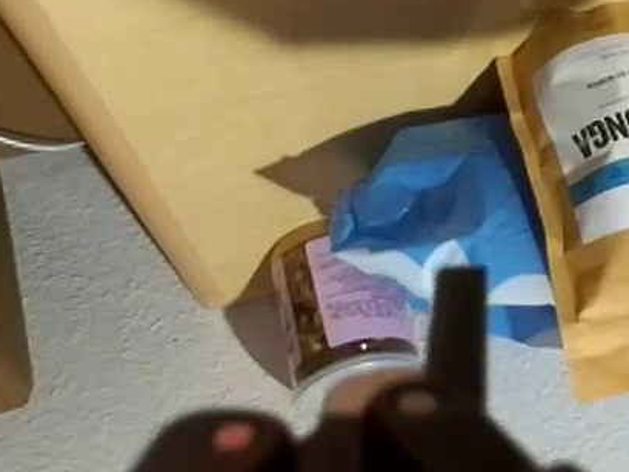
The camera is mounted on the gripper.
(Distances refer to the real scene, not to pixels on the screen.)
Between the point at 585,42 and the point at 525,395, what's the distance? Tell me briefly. My estimate is 0.279 m.
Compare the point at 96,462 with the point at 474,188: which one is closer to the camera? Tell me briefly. The point at 474,188, I think.
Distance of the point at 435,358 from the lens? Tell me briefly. The depth is 0.133 m.
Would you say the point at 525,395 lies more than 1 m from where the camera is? No.
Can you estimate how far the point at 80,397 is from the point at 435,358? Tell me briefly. ~0.720 m
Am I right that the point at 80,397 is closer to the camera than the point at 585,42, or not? No.
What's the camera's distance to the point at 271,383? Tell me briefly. About 0.807 m.
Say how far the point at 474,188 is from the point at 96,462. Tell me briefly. Approximately 0.350 m.
